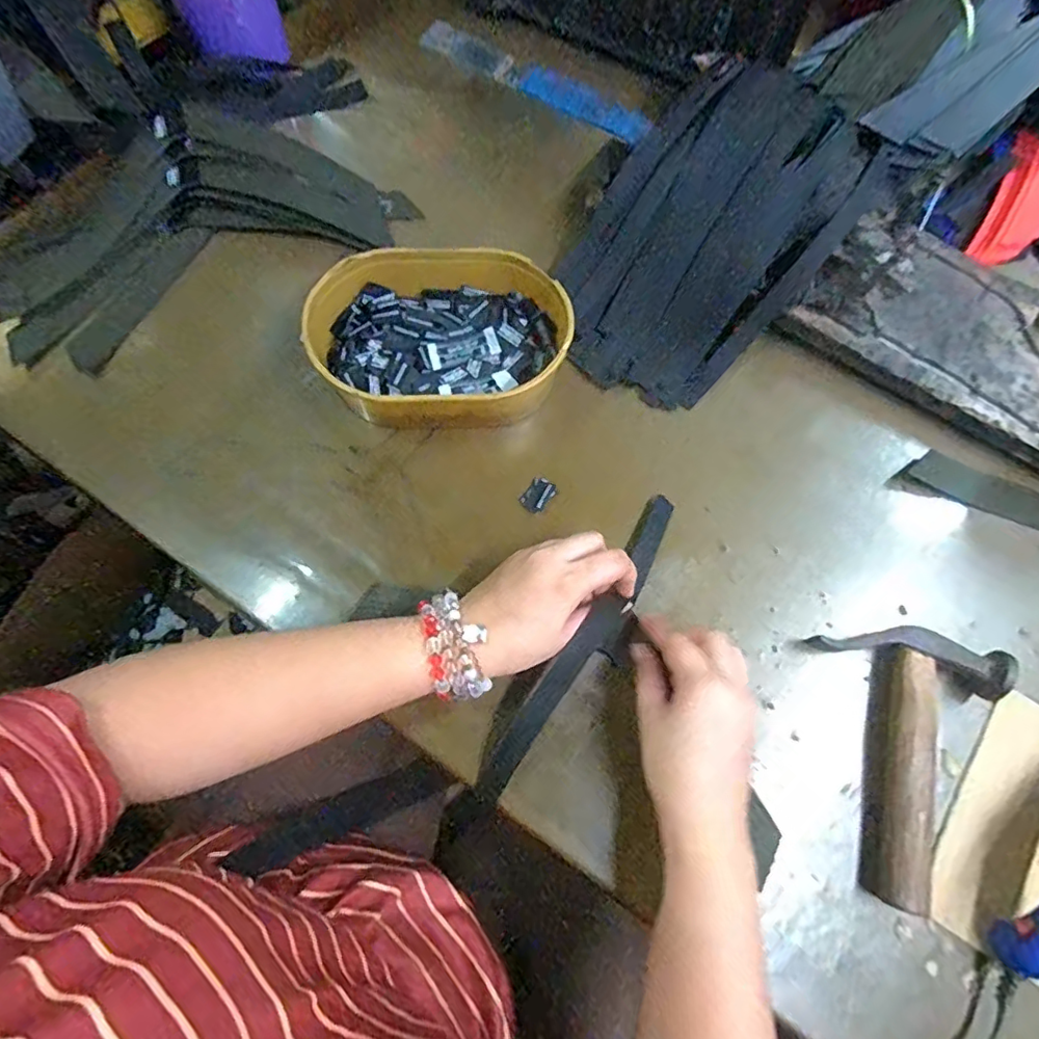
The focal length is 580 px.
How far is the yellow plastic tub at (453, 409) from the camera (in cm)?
44.0
